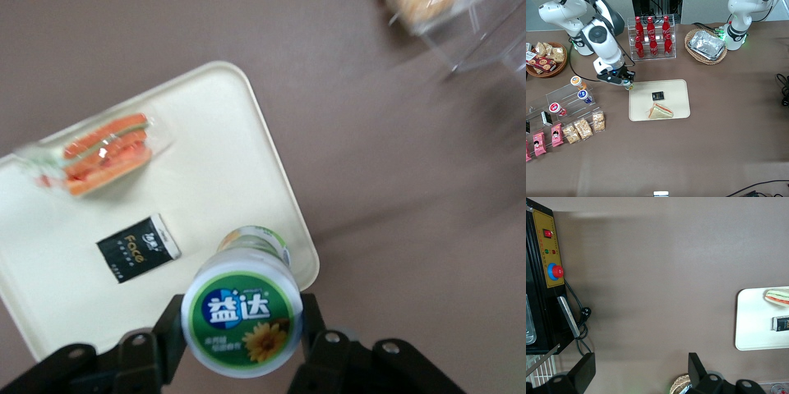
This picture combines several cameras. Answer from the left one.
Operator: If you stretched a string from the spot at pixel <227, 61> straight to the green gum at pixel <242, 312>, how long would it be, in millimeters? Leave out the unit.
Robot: 280
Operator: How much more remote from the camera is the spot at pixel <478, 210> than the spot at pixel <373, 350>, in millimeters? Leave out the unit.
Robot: 240
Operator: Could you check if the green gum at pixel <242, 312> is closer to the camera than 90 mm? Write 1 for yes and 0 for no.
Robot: 0
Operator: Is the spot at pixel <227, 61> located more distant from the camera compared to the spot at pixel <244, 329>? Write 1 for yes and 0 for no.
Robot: 1
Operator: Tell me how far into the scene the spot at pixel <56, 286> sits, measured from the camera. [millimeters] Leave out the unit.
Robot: 392
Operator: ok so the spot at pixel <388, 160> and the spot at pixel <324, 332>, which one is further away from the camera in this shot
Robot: spot at pixel <388, 160>
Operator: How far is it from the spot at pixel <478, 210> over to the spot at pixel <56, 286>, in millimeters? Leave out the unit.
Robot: 506
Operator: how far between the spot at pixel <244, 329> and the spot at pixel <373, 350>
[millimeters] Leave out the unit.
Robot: 56
